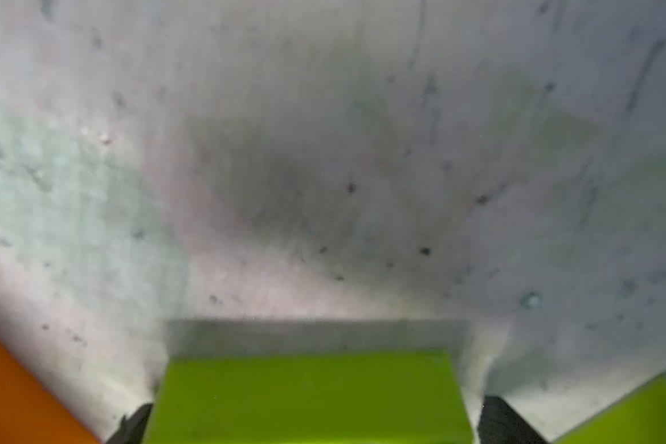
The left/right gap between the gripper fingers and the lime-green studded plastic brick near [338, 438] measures 0.5 cm right.
